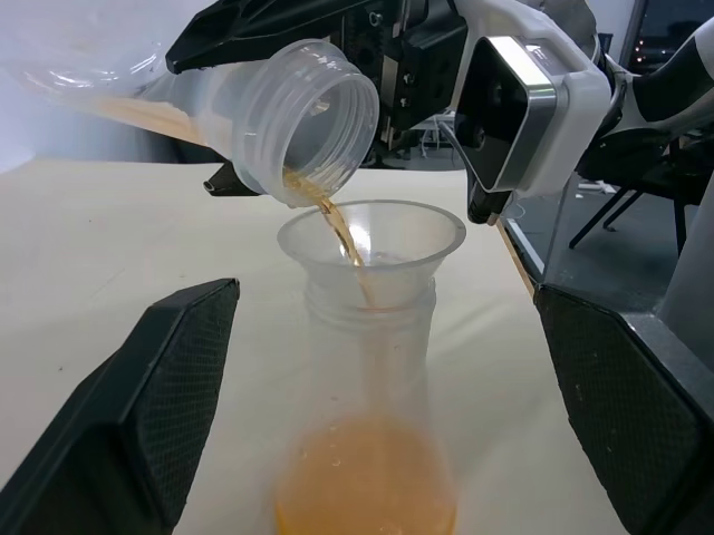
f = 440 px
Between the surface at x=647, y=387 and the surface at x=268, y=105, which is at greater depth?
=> The surface at x=268, y=105.
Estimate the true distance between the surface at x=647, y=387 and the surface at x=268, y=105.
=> ~10.9cm.
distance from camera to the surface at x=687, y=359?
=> ~6.3cm.
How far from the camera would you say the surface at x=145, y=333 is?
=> ~6.9cm.
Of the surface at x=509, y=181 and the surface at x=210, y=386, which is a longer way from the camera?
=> The surface at x=509, y=181.
